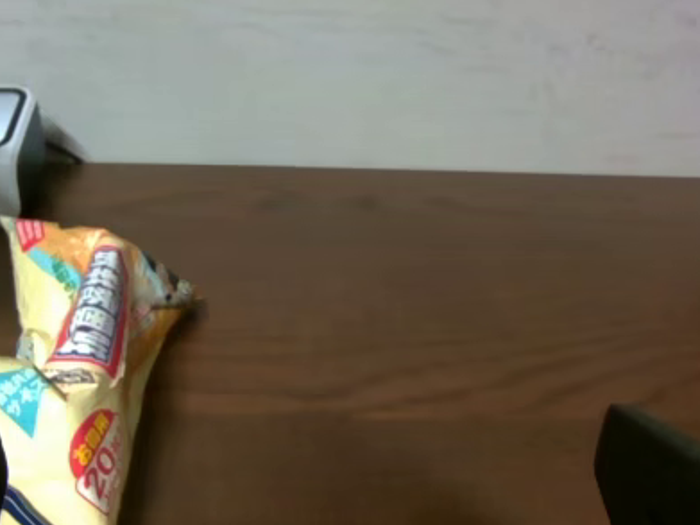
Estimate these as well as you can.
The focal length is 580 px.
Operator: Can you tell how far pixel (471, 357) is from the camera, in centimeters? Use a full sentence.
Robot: Pixel (471, 357) has a depth from the camera of 36.7 cm.
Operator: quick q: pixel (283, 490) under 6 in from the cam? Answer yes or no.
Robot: No
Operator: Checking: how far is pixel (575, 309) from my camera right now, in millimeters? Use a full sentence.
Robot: The range from the camera to pixel (575, 309) is 422 mm.
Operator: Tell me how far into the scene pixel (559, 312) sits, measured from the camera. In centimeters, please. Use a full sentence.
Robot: Pixel (559, 312) has a depth from the camera of 41.6 cm.
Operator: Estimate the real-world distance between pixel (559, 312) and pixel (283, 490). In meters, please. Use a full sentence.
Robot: A string stretched from pixel (559, 312) to pixel (283, 490) would measure 0.237 m.
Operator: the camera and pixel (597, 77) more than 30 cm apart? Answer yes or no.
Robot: Yes
